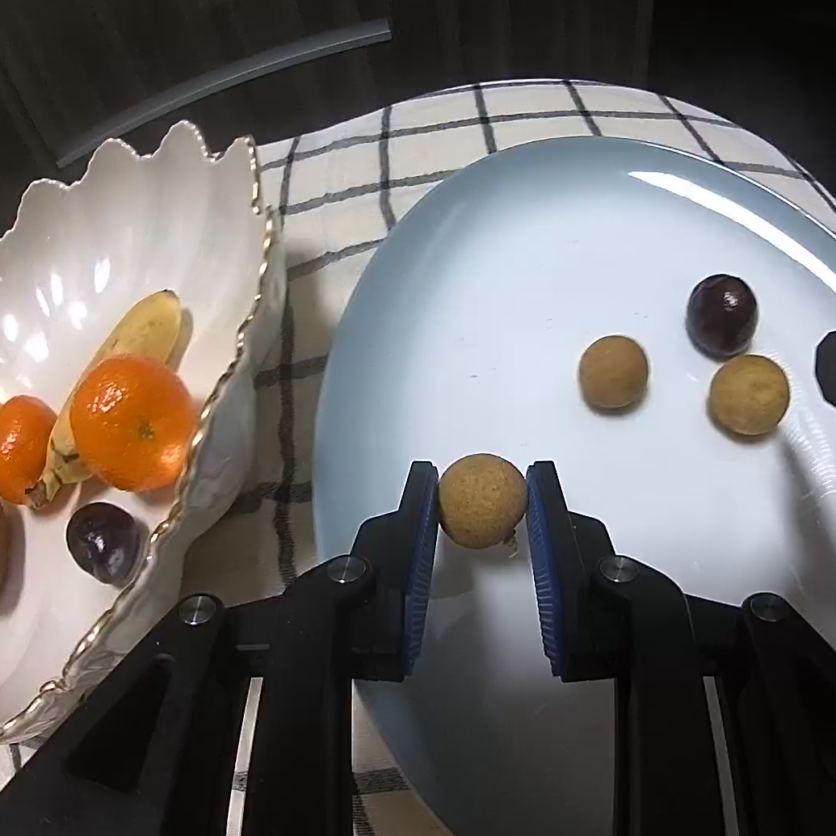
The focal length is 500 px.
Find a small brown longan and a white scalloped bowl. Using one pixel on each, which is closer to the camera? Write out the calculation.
Small brown longan: pixel (615, 365), depth ≈ 15.3 cm
White scalloped bowl: pixel (179, 219), depth ≈ 21.1 cm
Depths: 15.3 < 21.1
Closer: small brown longan
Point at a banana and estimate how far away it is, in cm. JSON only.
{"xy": [157, 325], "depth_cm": 17.7}
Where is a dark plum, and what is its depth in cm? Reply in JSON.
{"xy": [722, 303], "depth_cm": 15.8}
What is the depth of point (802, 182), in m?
0.236
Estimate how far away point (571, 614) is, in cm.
7.0
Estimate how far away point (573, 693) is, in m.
0.113
